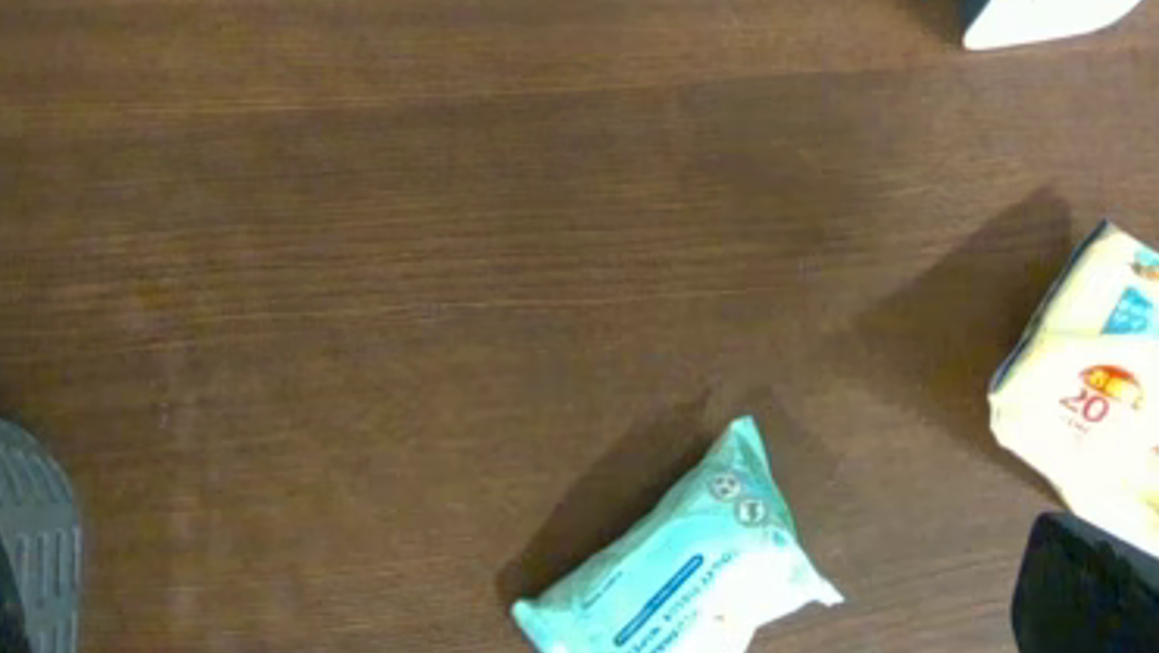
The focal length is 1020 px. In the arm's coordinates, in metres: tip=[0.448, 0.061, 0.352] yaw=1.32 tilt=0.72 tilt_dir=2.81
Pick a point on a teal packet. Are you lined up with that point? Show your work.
Teal packet: at (641, 626)
Going straight down, the gripper lands at: (462, 508)
Offset right in the image ~ 0.074 m
Offset up in the image ~ -0.045 m
Image right, in the arm's axes = (cos(yaw), sin(yaw)) = (cos(1.32), sin(1.32)) = (0.248, 0.969)
Image up, in the arm's axes = (-sin(yaw), cos(yaw)) = (-0.969, 0.248)
Move = offset right * image right + offset up * image up = 0.074 * (0.248, 0.969) + (-0.045) * (-0.969, 0.248) = (0.062, 0.061) m
Goal = tip + move = (0.448, 0.061) + (0.062, 0.061) = (0.510, 0.122) m
Length of the move = sqrt(0.062**2 + 0.061**2) = 0.087 m
Lined up (within 0.02 m)? 0.087 >= 0.02, so no
